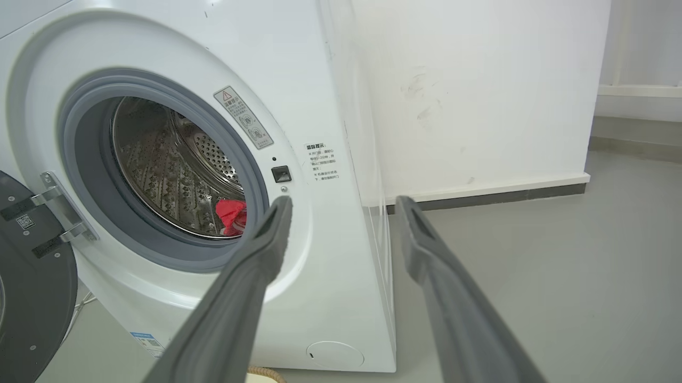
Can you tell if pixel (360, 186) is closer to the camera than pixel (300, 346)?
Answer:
yes
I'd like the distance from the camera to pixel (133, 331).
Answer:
approx. 59.2 centimetres
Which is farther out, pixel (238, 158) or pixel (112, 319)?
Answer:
pixel (112, 319)
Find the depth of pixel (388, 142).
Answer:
approx. 90.3 centimetres
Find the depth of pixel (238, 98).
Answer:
approx. 30.6 centimetres
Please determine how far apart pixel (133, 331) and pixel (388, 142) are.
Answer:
approx. 87.3 centimetres
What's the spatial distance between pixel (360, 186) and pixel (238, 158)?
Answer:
approx. 16.4 centimetres
